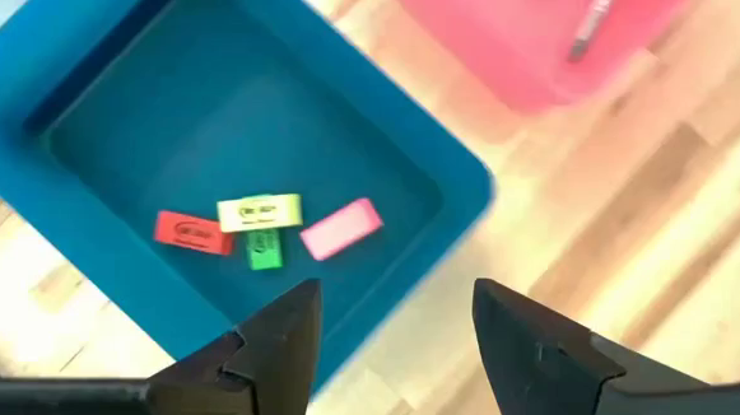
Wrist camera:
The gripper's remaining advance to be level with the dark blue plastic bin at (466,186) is 5.9 inches.
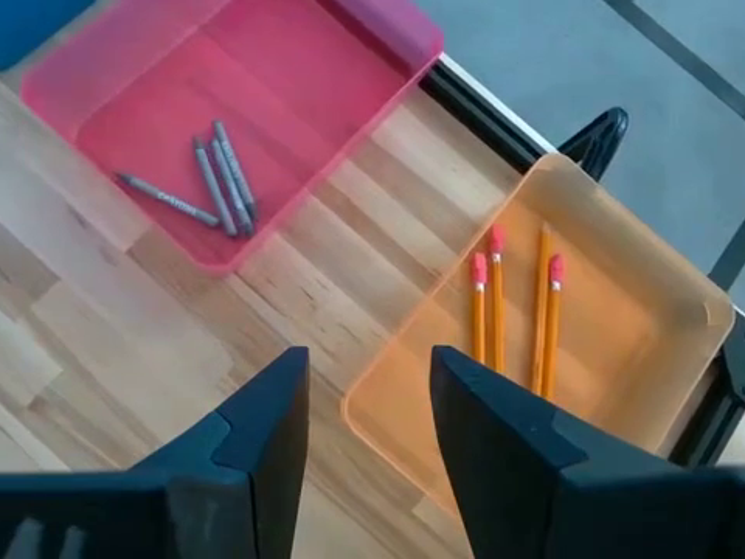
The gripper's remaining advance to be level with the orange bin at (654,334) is 11.2 inches.
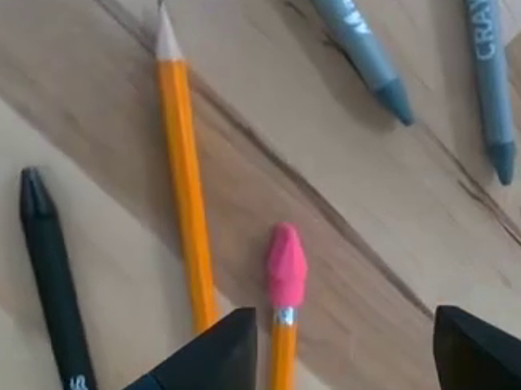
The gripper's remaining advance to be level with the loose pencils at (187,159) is 1.7 inches.
